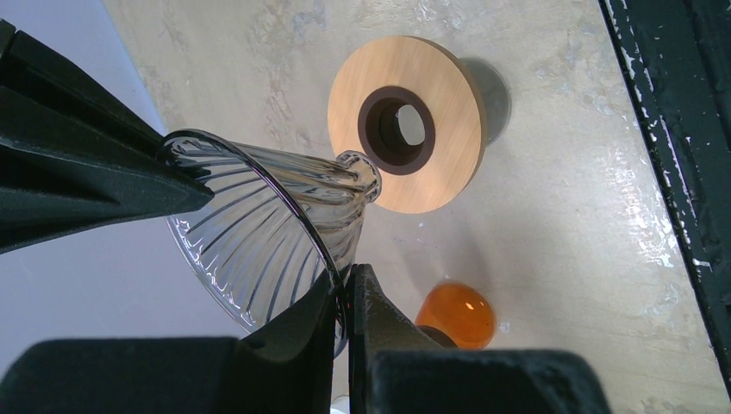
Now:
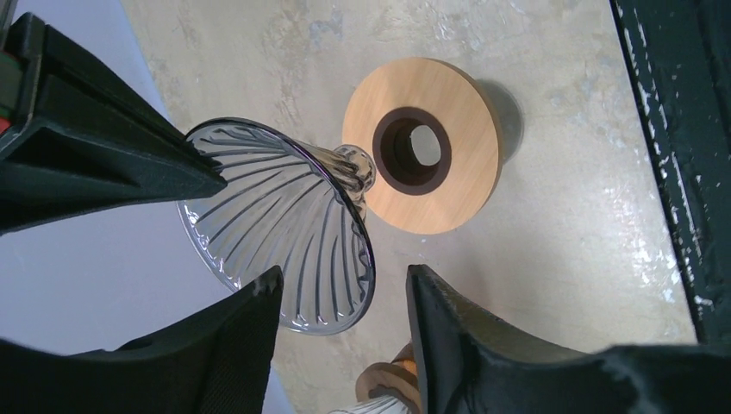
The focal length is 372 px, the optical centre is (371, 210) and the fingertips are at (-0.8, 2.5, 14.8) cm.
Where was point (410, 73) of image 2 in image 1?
[389, 52]
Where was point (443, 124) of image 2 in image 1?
[425, 102]
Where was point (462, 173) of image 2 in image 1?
[446, 150]
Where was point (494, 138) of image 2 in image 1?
[475, 112]
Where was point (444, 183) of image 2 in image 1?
[429, 161]
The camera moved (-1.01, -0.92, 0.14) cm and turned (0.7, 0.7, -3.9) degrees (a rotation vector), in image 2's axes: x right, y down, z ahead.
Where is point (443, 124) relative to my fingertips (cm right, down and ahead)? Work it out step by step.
In image 1: (425, 102)
Lens distortion: small
Corrected for the turn = (425, 102) rotated by (-0.7, -0.7, 3.9) degrees = (427, 111)
Parallax in x = 427 − 443 = -16 px
Pixels from centre = 427 − 371 = 56 px
Depth = (focal length × move right − pixels from centre × move ahead) / parallax = (372 × (-1.01) − 56 × 0.14) / (-16) = (-375.72 − 7.84) / (-16) = -383.56 / (-16) = 24.0 cm
Right of the camera = (x − centre x) × depth / focal length = (443 − 371) × 24.0 / 372 = 4.6 cm
Down from the camera = (y − centre y) × depth / focal length = (124 − 210) × 24.0 / 372 = -5.5 cm
From the fingertips = (right, down, depth) − fingertips = (4.6, -5.5, 24.0) − (-0.8, 2.5, 14.8) = (5.4, -8.0, 9.2) cm
Between the fingers? no
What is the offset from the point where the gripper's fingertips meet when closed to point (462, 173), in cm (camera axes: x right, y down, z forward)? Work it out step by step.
In image 1: (446, 150)
Lens distortion: small
Corrected for the turn = (446, 150) rotated by (-0.7, -0.7, 3.9) degrees = (445, 160)
Parallax in x = 445 − 462 = -17 px
Pixels from centre = 445 − 371 = 74 px
Depth = (focal length × move right − pixels from centre × move ahead) / parallax = (372 × (-1.01) − 74 × 0.14) / (-17) = (-375.72 − 10.36) / (-17) = -386.08 / (-17) = 22.7 cm
Right of the camera = (x − centre x) × depth / focal length = (462 − 371) × 22.7 / 372 = 5.6 cm
Down from the camera = (y − centre y) × depth / focal length = (173 − 210) × 22.7 / 372 = -2.3 cm
From the fingertips = (right, down, depth) − fingertips = (5.6, -2.3, 22.7) − (-0.8, 2.5, 14.8) = (6.4, -4.8, 7.9) cm
Between the fingers? no
